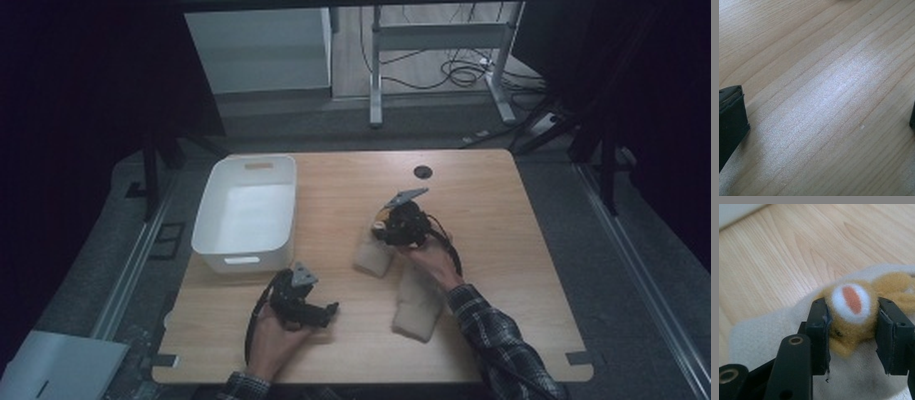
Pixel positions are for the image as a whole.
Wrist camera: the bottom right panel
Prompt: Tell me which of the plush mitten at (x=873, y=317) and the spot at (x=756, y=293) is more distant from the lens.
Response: spot at (x=756, y=293)

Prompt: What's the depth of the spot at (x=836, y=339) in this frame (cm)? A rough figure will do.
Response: 10

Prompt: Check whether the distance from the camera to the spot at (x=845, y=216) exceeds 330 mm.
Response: no

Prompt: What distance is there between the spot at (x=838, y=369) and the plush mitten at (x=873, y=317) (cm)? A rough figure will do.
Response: 4

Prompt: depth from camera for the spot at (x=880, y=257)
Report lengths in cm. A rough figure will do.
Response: 17

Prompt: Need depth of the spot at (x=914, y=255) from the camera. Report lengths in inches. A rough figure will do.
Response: 7

